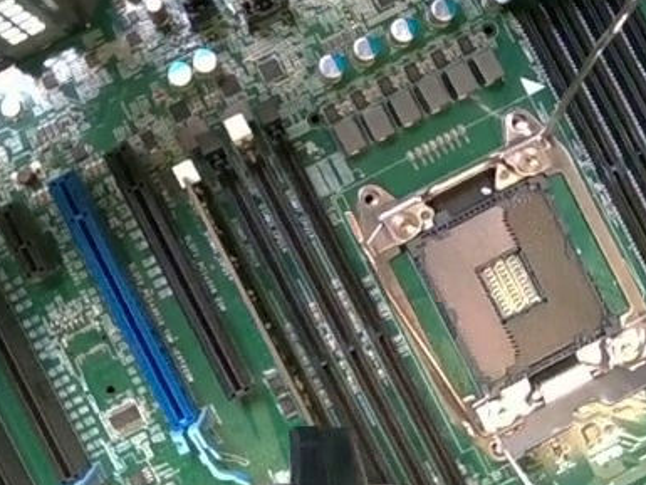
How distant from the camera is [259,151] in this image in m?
0.217

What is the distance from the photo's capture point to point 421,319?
0.227 m

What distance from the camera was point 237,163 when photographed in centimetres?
22.0

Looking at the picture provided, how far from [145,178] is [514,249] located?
0.125m

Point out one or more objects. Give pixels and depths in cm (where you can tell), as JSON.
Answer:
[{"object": "socket lever", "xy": [593, 61]}, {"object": "ram", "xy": [240, 296], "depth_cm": 22.2}]

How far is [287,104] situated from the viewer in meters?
0.221

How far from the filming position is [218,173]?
0.207m

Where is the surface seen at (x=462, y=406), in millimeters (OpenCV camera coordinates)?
(45, 53, 221)

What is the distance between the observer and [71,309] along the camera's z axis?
218mm

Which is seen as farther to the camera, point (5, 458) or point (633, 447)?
point (633, 447)

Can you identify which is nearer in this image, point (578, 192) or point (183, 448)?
point (183, 448)

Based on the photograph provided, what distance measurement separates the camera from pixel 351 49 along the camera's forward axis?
22.2 centimetres

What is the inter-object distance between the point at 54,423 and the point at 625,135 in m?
0.213

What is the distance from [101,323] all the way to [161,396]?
0.033 m

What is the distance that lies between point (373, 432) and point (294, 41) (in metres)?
0.134

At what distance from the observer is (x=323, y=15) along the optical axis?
0.221 meters

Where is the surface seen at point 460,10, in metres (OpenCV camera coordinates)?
(0.047, -0.079, 0.224)
